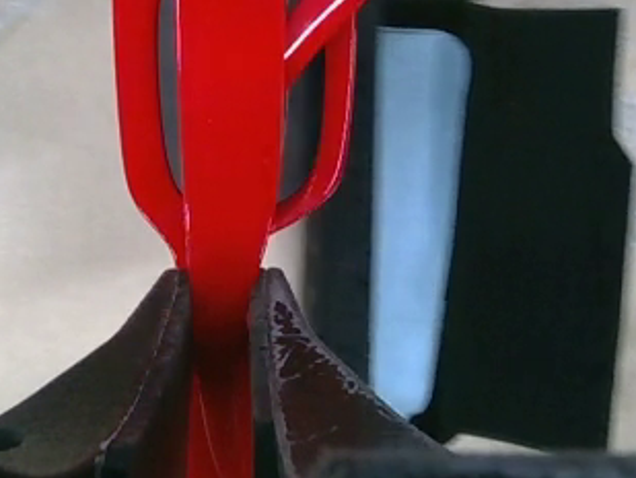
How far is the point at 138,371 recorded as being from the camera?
9.4cm

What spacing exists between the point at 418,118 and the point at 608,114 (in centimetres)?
7.1

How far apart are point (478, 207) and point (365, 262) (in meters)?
0.06

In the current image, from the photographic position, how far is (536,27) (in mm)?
290

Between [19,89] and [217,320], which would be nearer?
[217,320]

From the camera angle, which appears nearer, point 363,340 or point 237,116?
point 237,116

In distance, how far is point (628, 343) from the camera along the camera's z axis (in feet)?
1.07

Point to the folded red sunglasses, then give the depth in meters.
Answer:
(231,93), 0.122 meters

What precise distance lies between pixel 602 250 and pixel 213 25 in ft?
0.73

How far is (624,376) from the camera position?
0.33 m

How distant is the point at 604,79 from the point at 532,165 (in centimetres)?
4.2

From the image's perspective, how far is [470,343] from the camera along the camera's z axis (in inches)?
11.95

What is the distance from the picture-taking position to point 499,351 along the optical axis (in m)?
0.30

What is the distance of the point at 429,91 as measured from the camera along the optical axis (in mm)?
286

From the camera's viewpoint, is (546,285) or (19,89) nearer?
(19,89)

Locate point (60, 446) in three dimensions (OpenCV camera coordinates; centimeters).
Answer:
(-2.2, 1.8, 7.1)

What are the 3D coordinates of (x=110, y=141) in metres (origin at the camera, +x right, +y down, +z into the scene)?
(-0.070, -0.033, 0.265)

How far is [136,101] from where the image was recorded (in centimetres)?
13.3

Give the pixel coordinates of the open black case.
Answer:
(538, 217)
